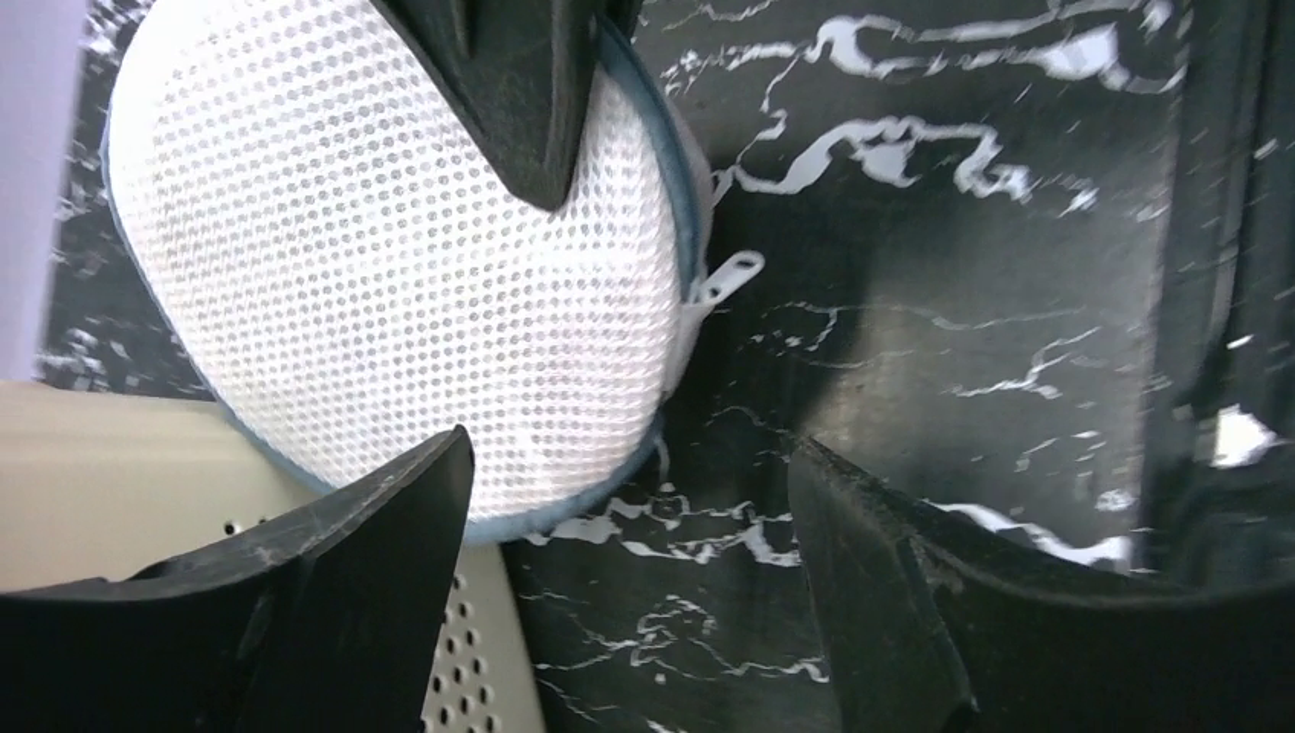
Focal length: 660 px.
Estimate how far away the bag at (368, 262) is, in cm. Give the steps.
True span ≈ 15.9 cm
Edge pixels: (118, 225), (705, 313)
Span in the image = √((705 − 118)² + (313 − 225)²) = 594 px
Depth = focal length × true span ÷ span in the image = 660 × 15.9 ÷ 594 = 17.7 cm
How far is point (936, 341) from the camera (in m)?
0.214
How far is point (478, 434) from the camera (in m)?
0.177
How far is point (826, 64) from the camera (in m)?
0.238
